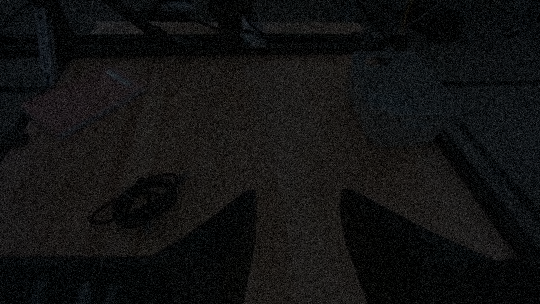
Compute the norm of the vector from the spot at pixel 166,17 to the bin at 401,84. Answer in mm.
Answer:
around 2268 mm
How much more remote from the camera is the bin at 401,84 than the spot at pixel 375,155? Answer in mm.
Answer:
around 107 mm
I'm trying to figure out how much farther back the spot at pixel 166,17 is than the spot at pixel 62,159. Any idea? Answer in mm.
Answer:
around 1845 mm
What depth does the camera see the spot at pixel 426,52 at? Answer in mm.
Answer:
around 2420 mm
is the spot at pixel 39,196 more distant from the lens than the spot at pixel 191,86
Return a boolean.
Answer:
false
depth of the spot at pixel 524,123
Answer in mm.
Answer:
around 1881 mm
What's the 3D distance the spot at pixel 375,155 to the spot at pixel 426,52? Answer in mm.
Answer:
around 2476 mm
